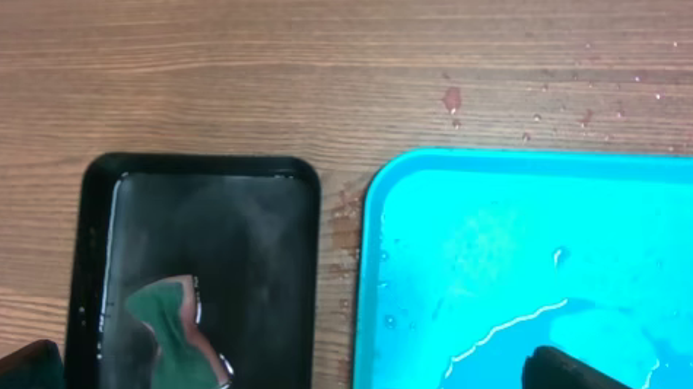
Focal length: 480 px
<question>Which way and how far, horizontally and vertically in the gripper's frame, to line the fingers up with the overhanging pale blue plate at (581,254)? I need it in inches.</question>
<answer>The gripper should go 8.3 in right and 4.6 in down.</answer>
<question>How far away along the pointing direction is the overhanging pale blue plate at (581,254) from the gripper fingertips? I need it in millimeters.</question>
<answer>I'd say 222 mm.</answer>
